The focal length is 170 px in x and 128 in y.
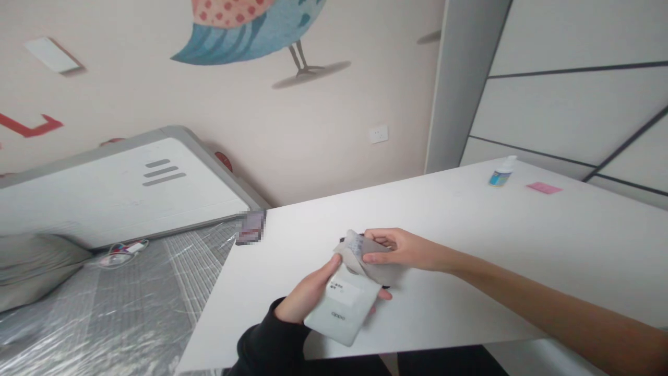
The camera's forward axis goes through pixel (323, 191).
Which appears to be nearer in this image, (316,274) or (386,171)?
(316,274)

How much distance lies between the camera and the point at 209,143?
74.0 centimetres

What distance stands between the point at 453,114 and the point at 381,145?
1.012 feet

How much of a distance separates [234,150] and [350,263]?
79.8 cm

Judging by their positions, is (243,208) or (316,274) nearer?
(316,274)

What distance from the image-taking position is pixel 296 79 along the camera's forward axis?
0.604 meters

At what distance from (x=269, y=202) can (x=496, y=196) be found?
3.099ft

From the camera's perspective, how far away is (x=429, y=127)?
79.3 centimetres

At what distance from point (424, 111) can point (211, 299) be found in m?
1.123

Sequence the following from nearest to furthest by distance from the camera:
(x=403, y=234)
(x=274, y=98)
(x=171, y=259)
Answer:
(x=403, y=234)
(x=274, y=98)
(x=171, y=259)

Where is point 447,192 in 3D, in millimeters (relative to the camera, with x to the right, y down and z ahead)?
(333, 5, 446)

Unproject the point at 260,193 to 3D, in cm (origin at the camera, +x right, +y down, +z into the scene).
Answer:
(-35.7, 2.5, 94.3)

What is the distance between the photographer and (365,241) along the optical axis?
9.80 inches

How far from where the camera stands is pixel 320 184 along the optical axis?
975mm

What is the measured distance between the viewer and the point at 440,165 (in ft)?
2.872

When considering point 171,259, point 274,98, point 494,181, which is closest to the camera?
point 494,181

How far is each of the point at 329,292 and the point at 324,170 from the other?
0.759 metres

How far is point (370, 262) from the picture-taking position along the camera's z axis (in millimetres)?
233

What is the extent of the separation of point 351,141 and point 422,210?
21.79 inches

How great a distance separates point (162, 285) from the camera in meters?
0.664

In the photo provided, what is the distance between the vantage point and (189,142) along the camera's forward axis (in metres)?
0.612

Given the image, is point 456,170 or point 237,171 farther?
point 237,171

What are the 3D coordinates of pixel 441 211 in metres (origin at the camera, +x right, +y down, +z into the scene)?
(0.296, 0.071, 0.415)
